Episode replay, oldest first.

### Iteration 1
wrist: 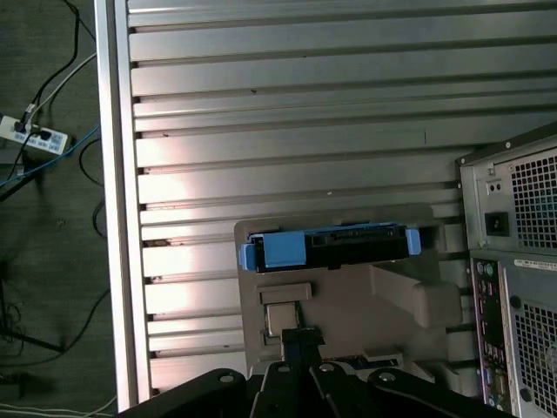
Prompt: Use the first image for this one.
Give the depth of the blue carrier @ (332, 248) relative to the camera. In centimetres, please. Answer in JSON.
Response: {"result_cm": 22.3}


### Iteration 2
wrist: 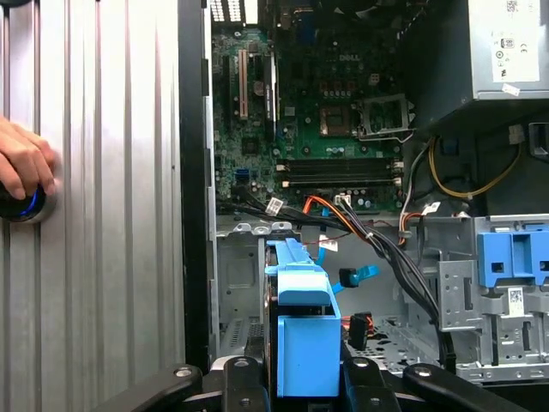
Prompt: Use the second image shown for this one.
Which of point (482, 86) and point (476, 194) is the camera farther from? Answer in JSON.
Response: {"result": "point (476, 194)"}


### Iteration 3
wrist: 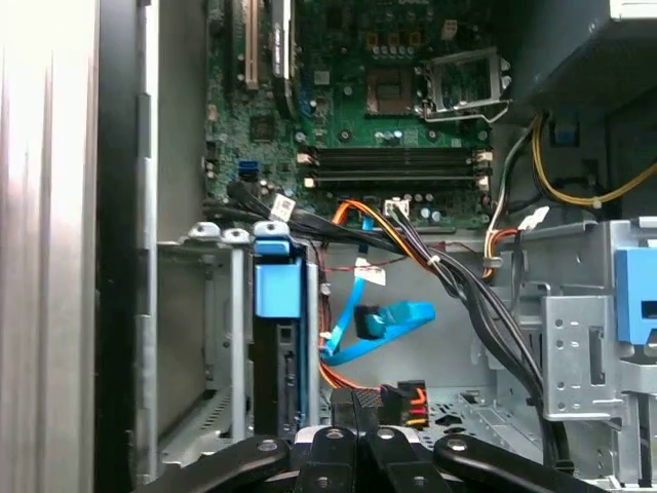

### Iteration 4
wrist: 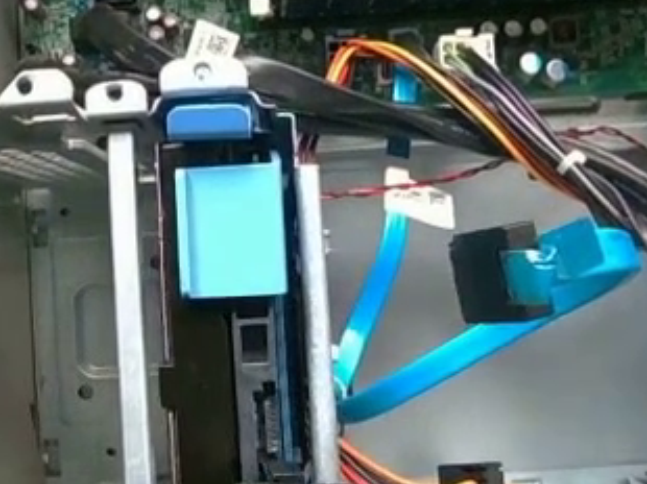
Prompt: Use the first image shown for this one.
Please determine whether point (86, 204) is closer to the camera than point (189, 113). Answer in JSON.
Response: {"result": false}

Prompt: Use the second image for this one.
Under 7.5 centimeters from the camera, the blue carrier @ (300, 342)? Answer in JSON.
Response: {"result": false}


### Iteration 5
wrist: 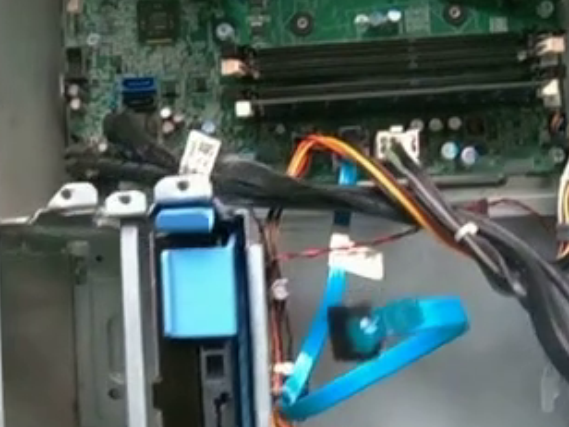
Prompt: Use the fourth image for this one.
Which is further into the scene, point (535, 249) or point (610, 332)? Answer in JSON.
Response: {"result": "point (610, 332)"}

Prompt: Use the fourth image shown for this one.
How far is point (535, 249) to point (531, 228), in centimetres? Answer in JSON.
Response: {"result_cm": 0.5}


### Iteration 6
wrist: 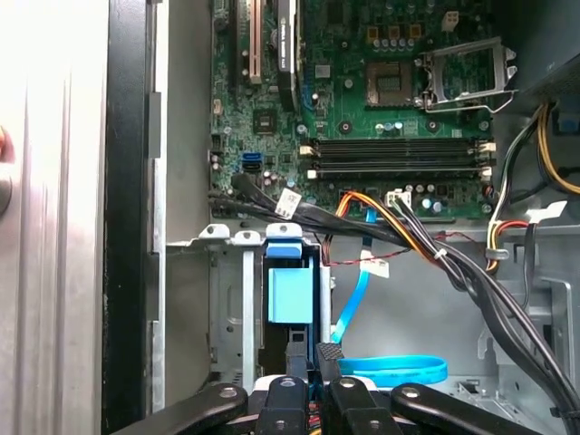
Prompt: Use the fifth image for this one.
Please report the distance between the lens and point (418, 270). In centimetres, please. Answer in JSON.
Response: {"result_cm": 37.6}

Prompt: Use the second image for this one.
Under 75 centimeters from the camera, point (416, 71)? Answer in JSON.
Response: {"result": true}

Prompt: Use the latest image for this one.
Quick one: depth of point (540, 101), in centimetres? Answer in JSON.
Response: {"result_cm": 29.0}

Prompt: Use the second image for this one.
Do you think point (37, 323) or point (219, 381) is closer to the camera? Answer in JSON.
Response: {"result": "point (219, 381)"}

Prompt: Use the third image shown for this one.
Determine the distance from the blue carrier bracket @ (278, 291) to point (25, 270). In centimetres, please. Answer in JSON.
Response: {"result_cm": 29.7}

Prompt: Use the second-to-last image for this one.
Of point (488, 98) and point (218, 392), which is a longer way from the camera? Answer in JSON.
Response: {"result": "point (488, 98)"}

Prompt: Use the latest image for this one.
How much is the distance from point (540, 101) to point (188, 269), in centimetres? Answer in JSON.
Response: {"result_cm": 31.3}

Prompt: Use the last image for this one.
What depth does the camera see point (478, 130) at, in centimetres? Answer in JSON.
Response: {"result_cm": 30.6}

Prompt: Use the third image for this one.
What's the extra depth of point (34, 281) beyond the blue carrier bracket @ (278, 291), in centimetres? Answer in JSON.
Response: {"result_cm": 16.0}

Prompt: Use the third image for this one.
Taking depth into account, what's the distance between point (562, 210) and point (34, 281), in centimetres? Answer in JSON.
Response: {"result_cm": 46.4}

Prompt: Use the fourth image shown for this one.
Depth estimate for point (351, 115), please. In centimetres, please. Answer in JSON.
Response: {"result_cm": 24.6}

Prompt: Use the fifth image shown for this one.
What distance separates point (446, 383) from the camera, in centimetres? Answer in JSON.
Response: {"result_cm": 37.3}

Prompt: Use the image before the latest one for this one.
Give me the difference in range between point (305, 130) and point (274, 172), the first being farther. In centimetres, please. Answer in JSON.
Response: {"result_cm": 6.2}

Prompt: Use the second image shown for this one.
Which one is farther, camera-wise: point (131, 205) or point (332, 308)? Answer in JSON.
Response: {"result": "point (131, 205)"}

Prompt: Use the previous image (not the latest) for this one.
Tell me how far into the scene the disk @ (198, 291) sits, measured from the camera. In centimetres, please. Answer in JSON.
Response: {"result_cm": 21.9}

